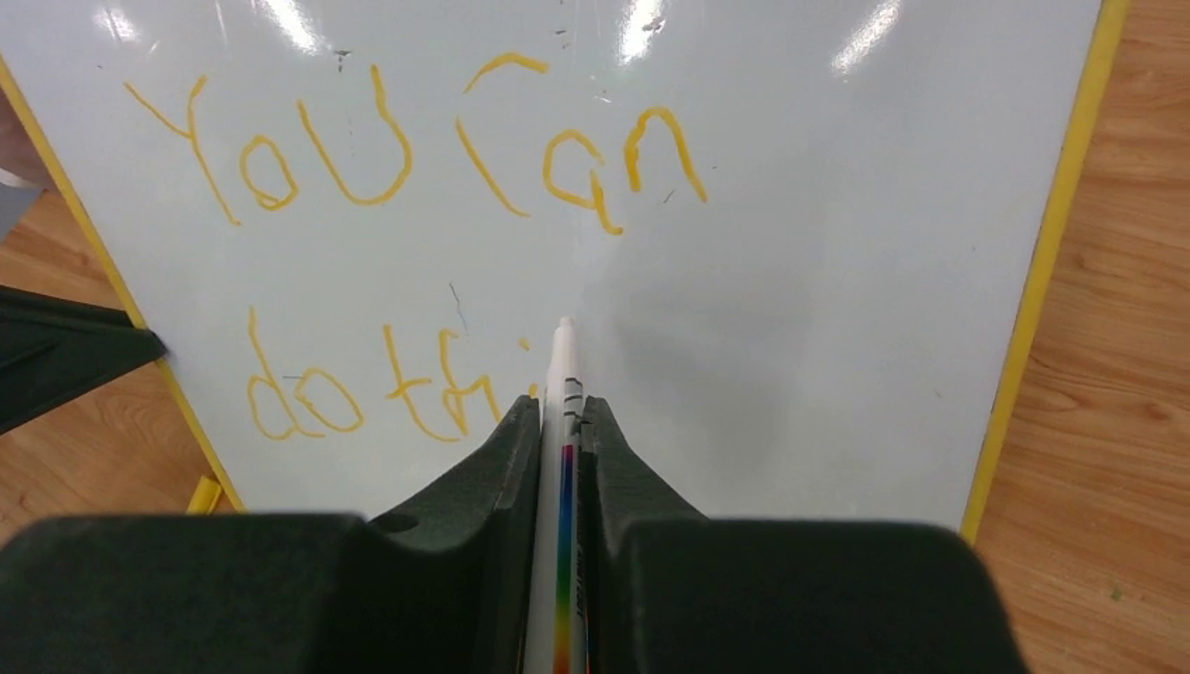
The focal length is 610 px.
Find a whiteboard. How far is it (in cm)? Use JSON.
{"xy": [386, 181], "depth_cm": 20.4}
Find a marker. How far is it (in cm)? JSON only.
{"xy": [556, 631], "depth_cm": 9.8}
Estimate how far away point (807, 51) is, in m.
0.159
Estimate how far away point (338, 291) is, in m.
0.232
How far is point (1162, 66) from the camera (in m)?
0.350
